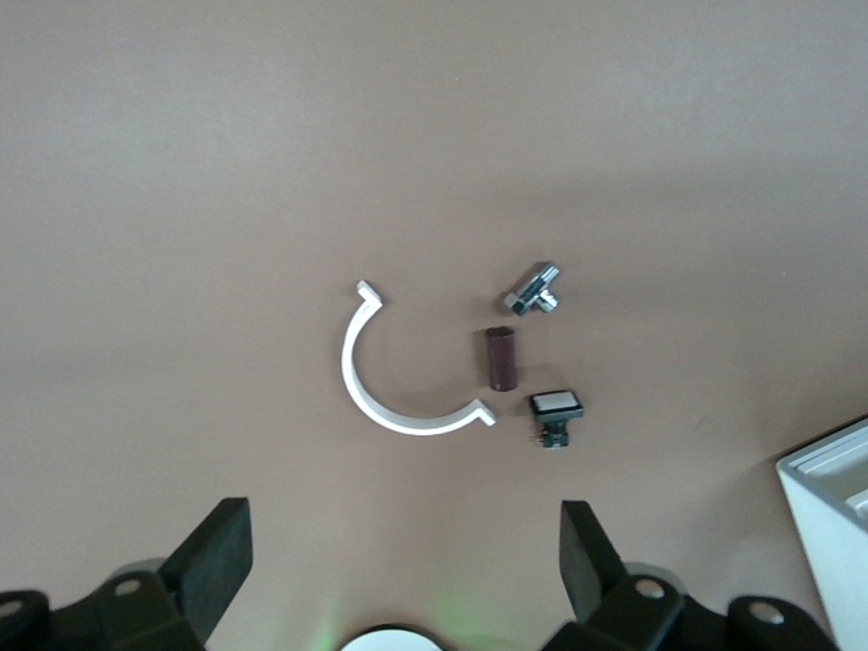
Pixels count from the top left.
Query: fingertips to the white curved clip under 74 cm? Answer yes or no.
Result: yes
